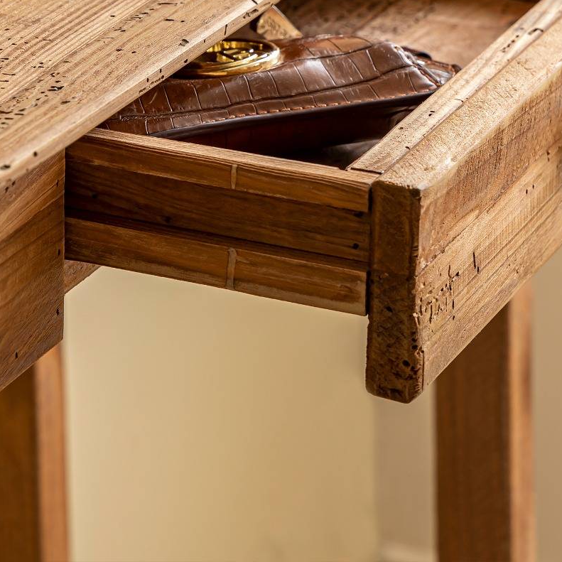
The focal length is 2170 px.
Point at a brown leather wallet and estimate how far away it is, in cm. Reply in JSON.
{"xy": [291, 96], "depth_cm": 99.8}
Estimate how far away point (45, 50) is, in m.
0.95
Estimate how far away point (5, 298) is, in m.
0.94
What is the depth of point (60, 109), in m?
0.90
